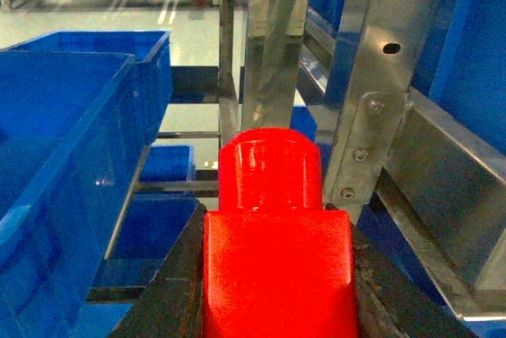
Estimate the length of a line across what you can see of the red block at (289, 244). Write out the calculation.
Real size ≈ 3.1 cm
Opposite edges: (205, 244), (351, 244)
Apparent size = 351 - 205 = 146 px
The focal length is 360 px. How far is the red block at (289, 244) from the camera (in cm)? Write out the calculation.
Distance from the camera = focal length · real size / apparent size = 360 · 3.1 / 146 = 7.6 cm
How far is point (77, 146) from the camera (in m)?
0.342
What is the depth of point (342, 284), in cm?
7.3
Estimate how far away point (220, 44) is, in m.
0.995
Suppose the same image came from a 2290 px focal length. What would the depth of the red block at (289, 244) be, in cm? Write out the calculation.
Distance from the camera = focal length · real size / apparent size = 2290 · 3.1 / 146 = 48.6 cm
